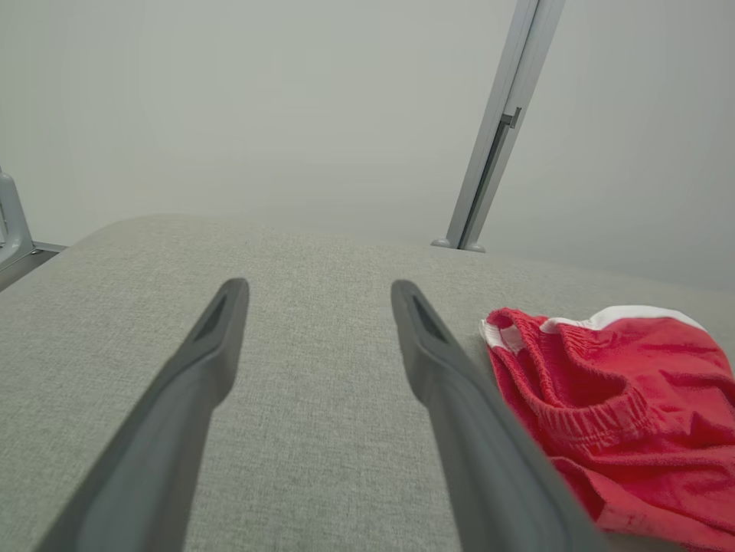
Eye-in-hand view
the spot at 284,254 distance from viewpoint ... 0.397m
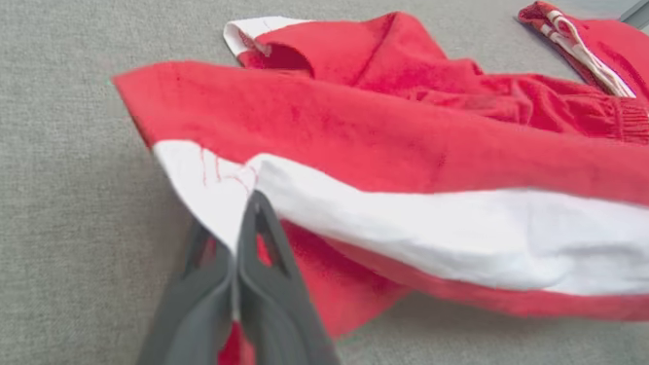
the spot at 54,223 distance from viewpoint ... 0.164m
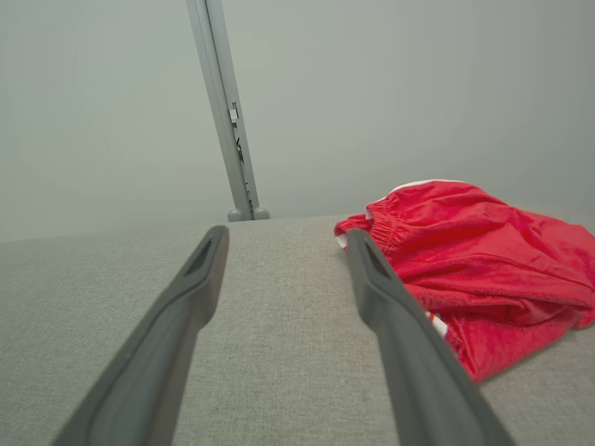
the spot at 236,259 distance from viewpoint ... 0.363m
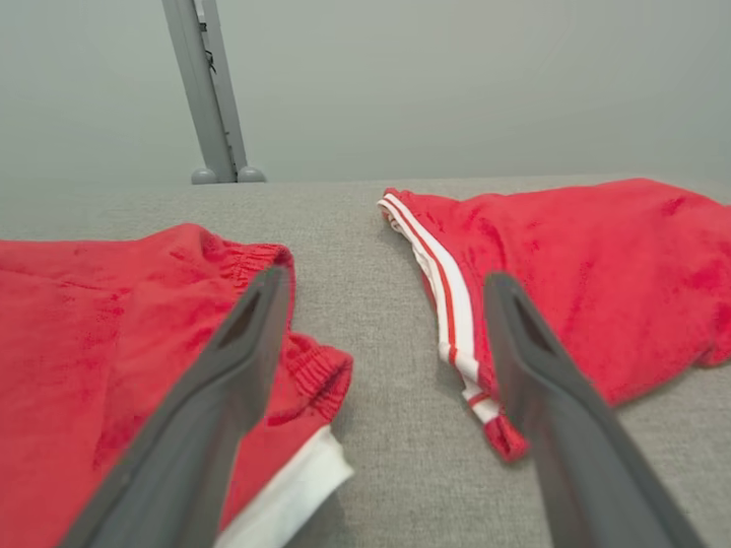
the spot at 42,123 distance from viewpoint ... 0.732m
